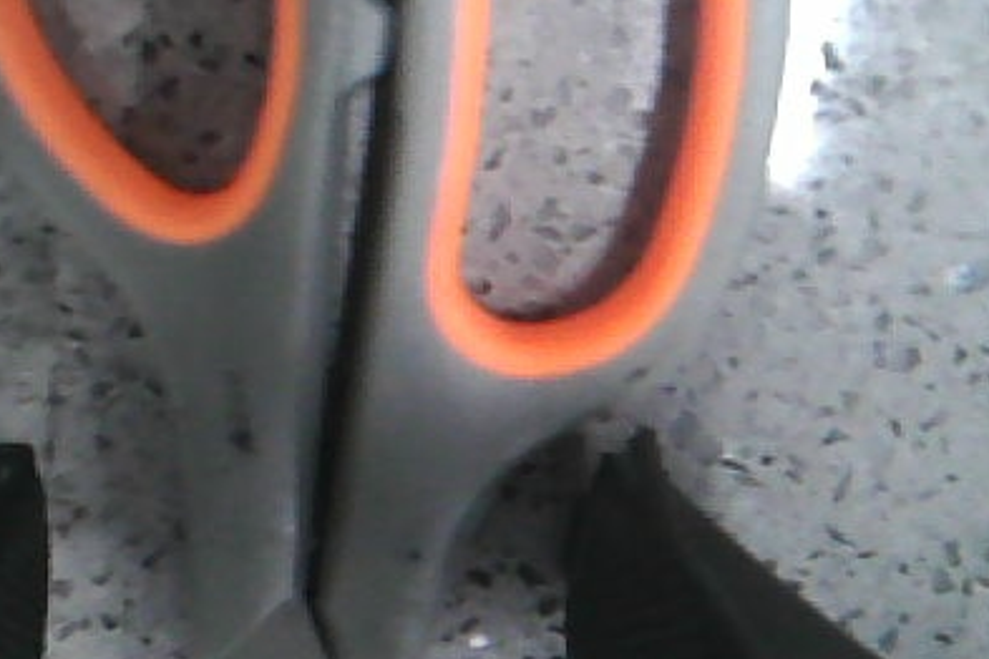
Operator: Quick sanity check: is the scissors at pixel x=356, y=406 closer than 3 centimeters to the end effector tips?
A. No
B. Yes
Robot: B.
